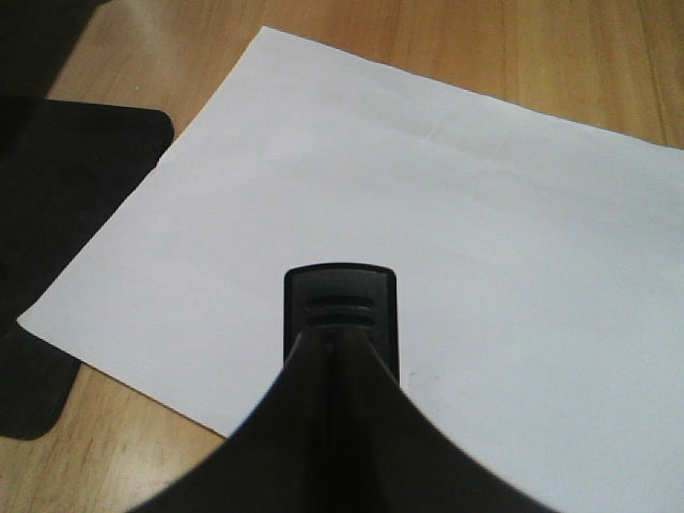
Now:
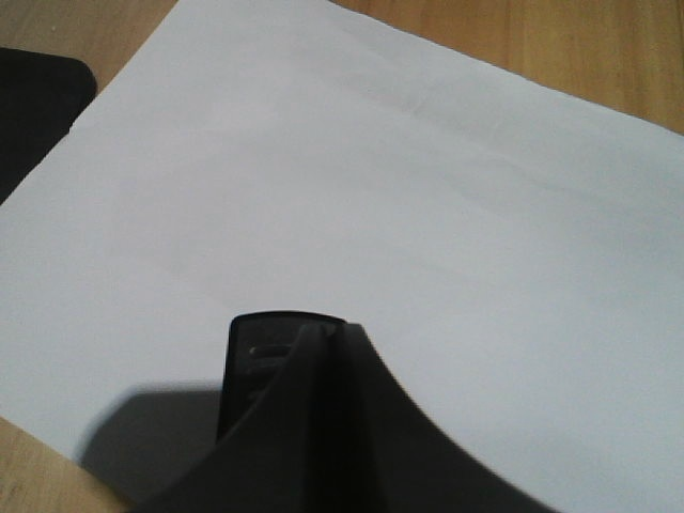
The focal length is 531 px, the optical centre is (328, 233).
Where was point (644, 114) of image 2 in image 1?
[624, 130]
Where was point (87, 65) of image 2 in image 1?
[167, 115]
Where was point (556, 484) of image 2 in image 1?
[565, 422]
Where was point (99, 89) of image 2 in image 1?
[177, 134]
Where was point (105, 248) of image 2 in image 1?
[187, 253]
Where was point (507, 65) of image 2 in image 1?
[505, 98]
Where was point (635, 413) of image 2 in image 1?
[628, 363]
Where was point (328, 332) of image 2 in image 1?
on the gripper
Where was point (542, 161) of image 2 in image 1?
[539, 171]
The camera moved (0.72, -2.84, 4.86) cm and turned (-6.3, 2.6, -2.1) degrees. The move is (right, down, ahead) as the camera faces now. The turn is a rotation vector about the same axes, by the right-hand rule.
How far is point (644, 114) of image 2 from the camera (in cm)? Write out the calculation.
Same point in image 1: (624, 130)
Lens distortion: small
Without the rotation = (624, 130) rotated by (6.3, -2.6, 2.1) degrees = (605, 82)
Shift in x = 605 - 644 = -39 px
Pixels from centre = 605 - 328 = 277 px
Depth = (focal length * move right - pixels from centre * move ahead) / shift = (531 * 0.72 - 277 * 4.86) / (-39) = (382.32 - 1346.22) / (-39) = -963.9 / (-39) = 24.7 cm
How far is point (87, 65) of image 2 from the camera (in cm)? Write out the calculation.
Same point in image 1: (167, 115)
Lens distortion: small
Without the rotation = (167, 115) rotated by (6.3, -2.6, 2.1) degrees = (140, 43)
Shift in x = 140 - 87 = 53 px
Pixels from centre = 140 - 328 = -188 px
Depth = (focal length * move right - pixels from centre * move ahead) / shift = (531 * 0.72 - (-188) * 4.86) / 53 = (382.32 - (-913.68)) / 53 = 1296 / 53 = 24.5 cm
